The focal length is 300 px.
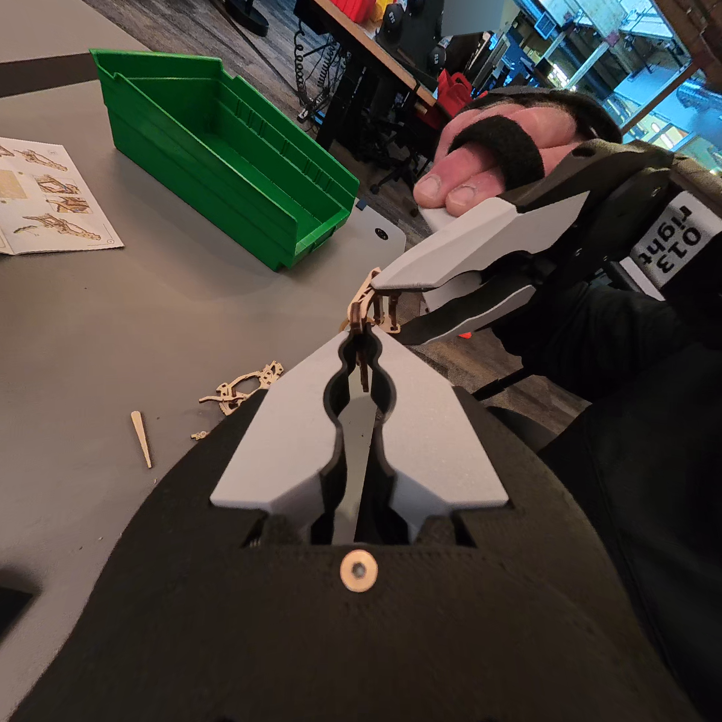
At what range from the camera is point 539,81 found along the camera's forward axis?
492.4 centimetres

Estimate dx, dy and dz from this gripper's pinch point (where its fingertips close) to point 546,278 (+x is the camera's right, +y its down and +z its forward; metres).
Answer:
(0.107, -0.032, 0.023)

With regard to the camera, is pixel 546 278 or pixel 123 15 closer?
pixel 546 278

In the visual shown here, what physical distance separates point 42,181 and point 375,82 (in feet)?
9.079

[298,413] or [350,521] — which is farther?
[350,521]

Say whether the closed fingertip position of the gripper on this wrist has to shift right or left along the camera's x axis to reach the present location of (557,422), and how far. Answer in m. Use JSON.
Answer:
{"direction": "right", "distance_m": 1.371}

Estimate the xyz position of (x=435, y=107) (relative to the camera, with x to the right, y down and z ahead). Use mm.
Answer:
(478, -1622, 1940)

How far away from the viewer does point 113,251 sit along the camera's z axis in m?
0.338

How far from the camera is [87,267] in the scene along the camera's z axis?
315 millimetres

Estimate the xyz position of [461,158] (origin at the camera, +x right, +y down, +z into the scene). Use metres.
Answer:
(0.045, -0.092, 0.137)

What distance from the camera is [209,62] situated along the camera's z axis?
455 millimetres

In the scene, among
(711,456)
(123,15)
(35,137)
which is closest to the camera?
(711,456)

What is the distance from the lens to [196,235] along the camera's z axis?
409 millimetres

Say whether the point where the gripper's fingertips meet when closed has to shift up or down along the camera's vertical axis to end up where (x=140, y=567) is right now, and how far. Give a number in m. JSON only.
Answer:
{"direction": "down", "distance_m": 0.052}

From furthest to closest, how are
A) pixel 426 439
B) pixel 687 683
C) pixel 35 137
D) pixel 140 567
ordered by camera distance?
pixel 35 137 > pixel 687 683 > pixel 426 439 > pixel 140 567

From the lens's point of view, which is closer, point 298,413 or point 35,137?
point 298,413

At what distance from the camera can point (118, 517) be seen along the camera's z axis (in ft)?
0.773

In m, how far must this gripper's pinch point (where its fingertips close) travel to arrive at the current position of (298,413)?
0.075

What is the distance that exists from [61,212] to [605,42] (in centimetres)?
808.2

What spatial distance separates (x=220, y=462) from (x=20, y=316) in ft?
1.098

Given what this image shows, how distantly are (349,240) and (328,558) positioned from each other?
61.1 cm

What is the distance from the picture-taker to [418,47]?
4.416ft

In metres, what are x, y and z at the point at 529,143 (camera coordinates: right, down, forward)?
(0.071, -0.092, 0.128)

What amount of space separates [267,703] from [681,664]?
11.01 inches

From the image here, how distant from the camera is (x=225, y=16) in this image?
254.7cm

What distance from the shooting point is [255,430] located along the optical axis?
0.080 meters

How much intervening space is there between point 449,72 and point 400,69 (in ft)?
4.338
